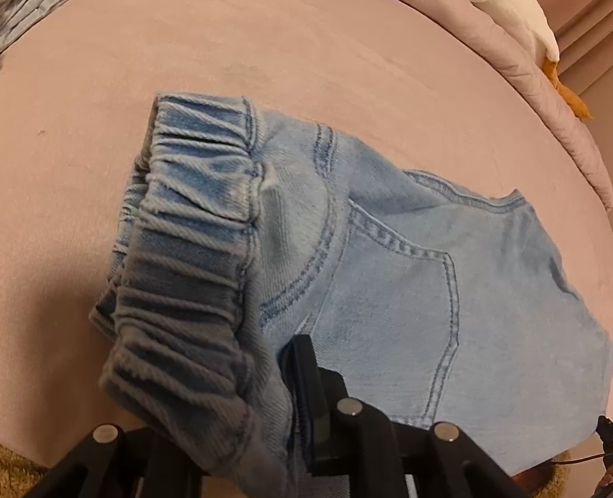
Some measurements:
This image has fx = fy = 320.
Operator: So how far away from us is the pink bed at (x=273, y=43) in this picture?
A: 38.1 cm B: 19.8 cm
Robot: B
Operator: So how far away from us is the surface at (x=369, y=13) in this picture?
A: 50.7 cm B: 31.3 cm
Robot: B
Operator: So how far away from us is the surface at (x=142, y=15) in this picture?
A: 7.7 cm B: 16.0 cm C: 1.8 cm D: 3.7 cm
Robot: B
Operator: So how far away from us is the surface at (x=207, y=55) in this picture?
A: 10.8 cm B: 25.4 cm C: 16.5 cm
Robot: C
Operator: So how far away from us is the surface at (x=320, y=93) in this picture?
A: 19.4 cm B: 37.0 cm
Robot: A
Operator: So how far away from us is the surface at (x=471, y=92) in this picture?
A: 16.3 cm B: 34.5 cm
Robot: B
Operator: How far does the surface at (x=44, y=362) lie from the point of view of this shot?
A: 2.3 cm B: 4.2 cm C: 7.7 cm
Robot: C
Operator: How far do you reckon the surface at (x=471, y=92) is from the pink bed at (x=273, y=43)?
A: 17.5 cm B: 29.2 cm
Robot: B
